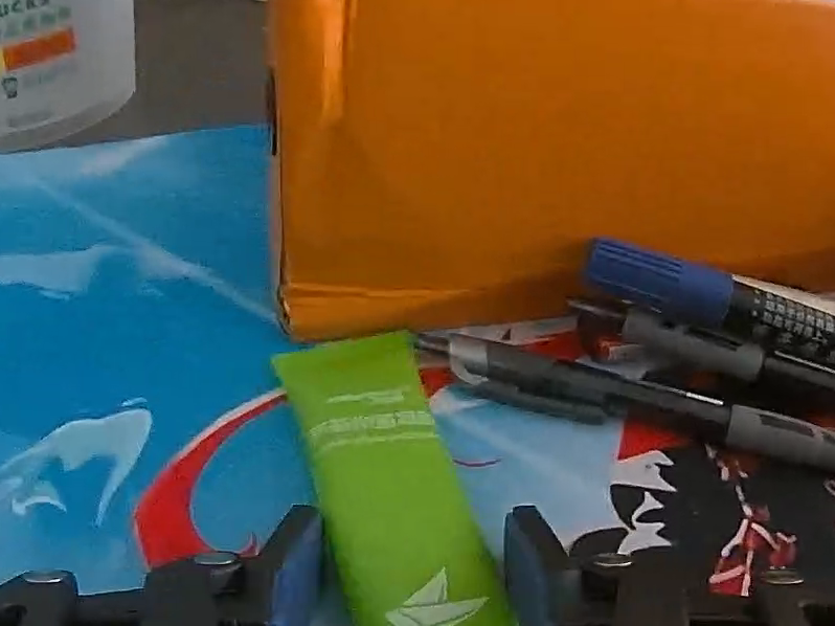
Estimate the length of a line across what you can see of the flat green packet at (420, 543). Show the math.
Real size ≈ 3.0 cm
Edge pixels: (336, 575), (477, 523)
Apparent size = √((477 - 336)² + (575 - 523)²) = 150 px
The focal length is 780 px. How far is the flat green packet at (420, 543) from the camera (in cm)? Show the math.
Distance = focal length · real size / apparent size = 780 · 3.0 / 150 = 15.6 cm
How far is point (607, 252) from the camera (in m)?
0.195
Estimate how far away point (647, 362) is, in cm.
21.5
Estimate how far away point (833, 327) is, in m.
0.192
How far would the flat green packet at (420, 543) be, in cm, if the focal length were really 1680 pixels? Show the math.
Distance = focal length · real size / apparent size = 1680 · 3.0 / 150 = 33.6 cm
